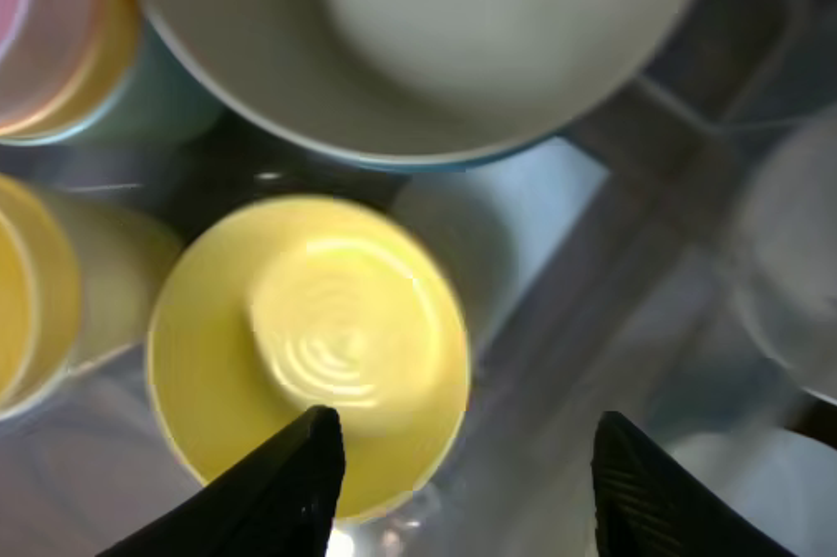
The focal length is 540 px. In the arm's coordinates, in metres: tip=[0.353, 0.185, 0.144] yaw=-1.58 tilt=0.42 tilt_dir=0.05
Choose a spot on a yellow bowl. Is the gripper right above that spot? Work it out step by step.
Yellow bowl: at (305, 282)
Spot straight below the gripper: (469, 345)
Error right in the image ~ -0.068 m
Error up in the image ~ 0.022 m
Image right, in the arm's axes = (cos(yaw), sin(yaw)) = (cos(-1.58), sin(-1.58)) = (-0.009, -1.000)
Image up, in the arm's axes = (-sin(yaw), cos(yaw)) = (1.000, -0.009)
Move = error right * image right + error up * image up = -0.068 * (-0.009, -1.000) + 0.022 * (1.000, -0.009) = (0.023, 0.068) m
Target = tip + move = (0.353, 0.185) + (0.023, 0.068) = (0.376, 0.253) m
Distance to move = sqrt(0.023**2 + 0.068**2) = 0.072 m
Lined up (within 0.02 m)? 0.072 >= 0.02, so no
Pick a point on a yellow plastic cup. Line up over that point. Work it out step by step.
Yellow plastic cup: at (113, 43)
Spot straight below the gripper: (469, 345)
Error right in the image ~ -0.097 m
Error up in the image ~ 0.091 m
Image right, in the arm's axes = (cos(yaw), sin(yaw)) = (cos(-1.58), sin(-1.58)) = (-0.009, -1.000)
Image up, in the arm's axes = (-sin(yaw), cos(yaw)) = (1.000, -0.009)
Move = error right * image right + error up * image up = -0.097 * (-0.009, -1.000) + 0.091 * (1.000, -0.009) = (0.092, 0.096) m
Target = tip + move = (0.353, 0.185) + (0.092, 0.096) = (0.445, 0.281) m
Distance to move = sqrt(0.092**2 + 0.096**2) = 0.133 m
Lined up before moving (within 0.02 m)? 0.133 >= 0.02, so no
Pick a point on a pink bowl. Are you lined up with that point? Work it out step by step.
Pink bowl: at (14, 4)
Spot straight below the gripper: (469, 345)
Error right in the image ~ -0.102 m
Error up in the image ~ 0.091 m
Image right, in the arm's axes = (cos(yaw), sin(yaw)) = (cos(-1.58), sin(-1.58)) = (-0.009, -1.000)
Image up, in the arm's axes = (-sin(yaw), cos(yaw)) = (1.000, -0.009)
Move = error right * image right + error up * image up = -0.102 * (-0.009, -1.000) + 0.091 * (1.000, -0.009) = (0.092, 0.101) m
Target = tip + move = (0.353, 0.185) + (0.092, 0.101) = (0.445, 0.286) m
Distance to move = sqrt(0.092**2 + 0.101**2) = 0.137 m
Lined up (within 0.02 m)? 0.137 >= 0.02, so no
